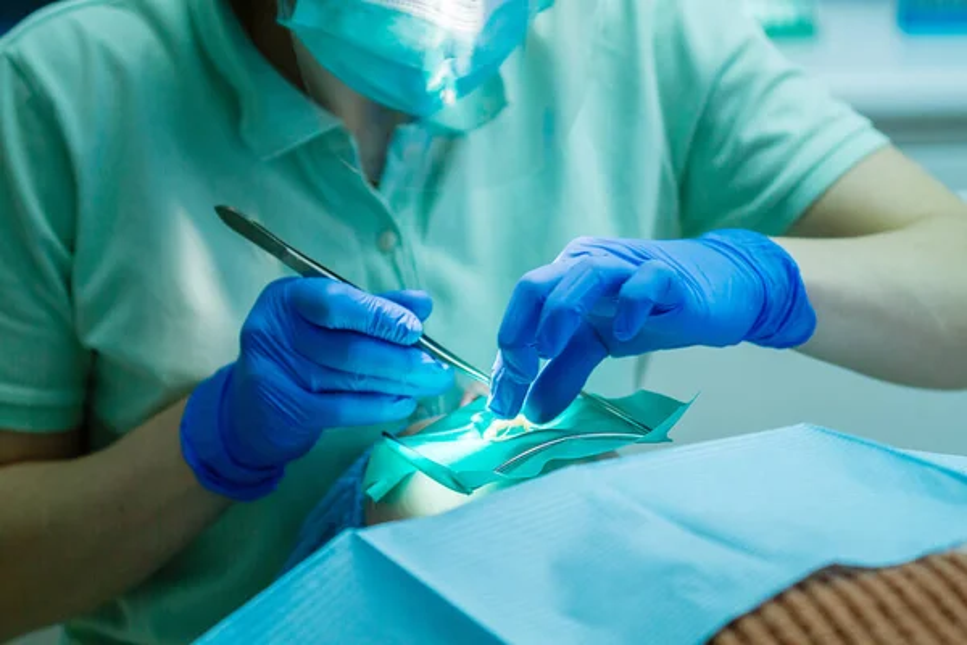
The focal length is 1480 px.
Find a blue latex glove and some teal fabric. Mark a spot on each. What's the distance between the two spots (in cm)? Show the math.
Blue latex glove: at (642, 312), depth ≈ 68.7 cm
Teal fabric: at (487, 452), depth ≈ 68.9 cm
Gap in the image plane ≈ 9.7 cm
Depth gap = 68.9 - 68.7 = 0.2 cm
Straight-line distance = √(gap in the image plane² + depth gap²) = √(9.7² + 0.2²) = 9.7 cm
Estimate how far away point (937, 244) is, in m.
0.839
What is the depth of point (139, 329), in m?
0.775
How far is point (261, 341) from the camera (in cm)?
72.7
